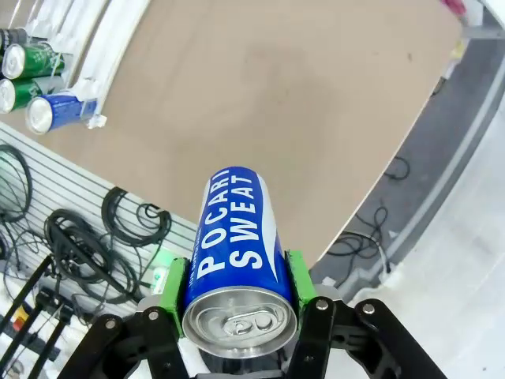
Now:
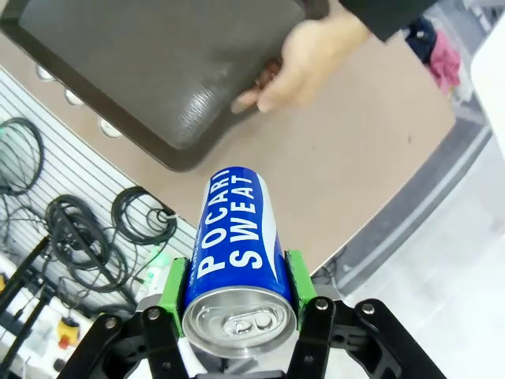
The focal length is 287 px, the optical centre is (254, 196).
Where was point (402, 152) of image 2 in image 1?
[405, 74]
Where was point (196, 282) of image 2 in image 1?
on the gripper
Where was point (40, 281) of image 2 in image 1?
[56, 301]
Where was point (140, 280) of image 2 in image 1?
[145, 284]
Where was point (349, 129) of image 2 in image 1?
[327, 57]
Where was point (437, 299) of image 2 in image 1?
[492, 253]
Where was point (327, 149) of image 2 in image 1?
[304, 87]
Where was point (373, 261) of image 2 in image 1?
[419, 222]
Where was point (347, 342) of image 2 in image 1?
on the gripper
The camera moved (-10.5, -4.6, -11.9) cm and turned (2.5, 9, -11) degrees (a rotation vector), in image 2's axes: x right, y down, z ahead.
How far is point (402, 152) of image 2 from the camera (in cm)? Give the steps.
Same point in image 1: (405, 74)
Lens distortion: too large to triangulate
Estimated depth ≈ 57.5 cm
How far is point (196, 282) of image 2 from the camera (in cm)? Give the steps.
Same point in image 1: it moves with the camera, so can't triangulate
Estimated depth ≈ 11.6 cm
